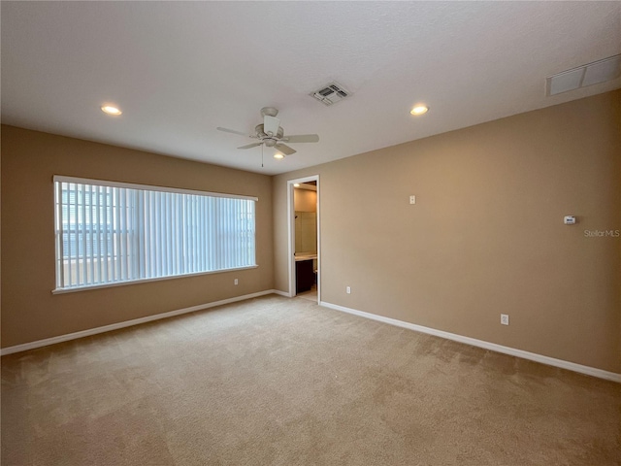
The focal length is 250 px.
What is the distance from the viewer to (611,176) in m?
2.31

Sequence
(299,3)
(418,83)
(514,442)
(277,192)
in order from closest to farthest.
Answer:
(299,3)
(514,442)
(418,83)
(277,192)

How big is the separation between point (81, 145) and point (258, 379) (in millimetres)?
3757

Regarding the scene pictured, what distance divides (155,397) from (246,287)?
3160 mm

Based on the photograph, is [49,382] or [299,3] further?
[49,382]

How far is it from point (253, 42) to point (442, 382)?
10.3 feet

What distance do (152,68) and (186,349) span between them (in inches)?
113

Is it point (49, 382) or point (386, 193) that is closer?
point (49, 382)

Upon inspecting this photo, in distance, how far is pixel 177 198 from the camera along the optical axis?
14.2 ft

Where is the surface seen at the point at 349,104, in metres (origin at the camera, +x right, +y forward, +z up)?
(0.38, 2.47, 1.25)

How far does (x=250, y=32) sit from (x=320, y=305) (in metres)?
4.12

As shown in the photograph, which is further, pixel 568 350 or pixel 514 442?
pixel 568 350

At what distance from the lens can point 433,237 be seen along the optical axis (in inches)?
134

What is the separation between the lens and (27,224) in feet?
9.93

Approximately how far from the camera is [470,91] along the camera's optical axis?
2.29 m

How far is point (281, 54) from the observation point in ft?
5.81

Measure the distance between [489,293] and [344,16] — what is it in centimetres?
311

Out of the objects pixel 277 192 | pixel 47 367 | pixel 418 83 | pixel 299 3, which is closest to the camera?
pixel 299 3

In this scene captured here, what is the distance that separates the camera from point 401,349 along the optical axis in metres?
2.98

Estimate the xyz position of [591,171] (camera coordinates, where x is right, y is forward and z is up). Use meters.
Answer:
(2.66, 2.40, 0.58)

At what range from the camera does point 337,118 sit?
2.79m

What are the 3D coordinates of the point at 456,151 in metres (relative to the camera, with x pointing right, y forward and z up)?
(1.83, 3.17, 1.01)

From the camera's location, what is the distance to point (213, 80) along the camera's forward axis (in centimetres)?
207
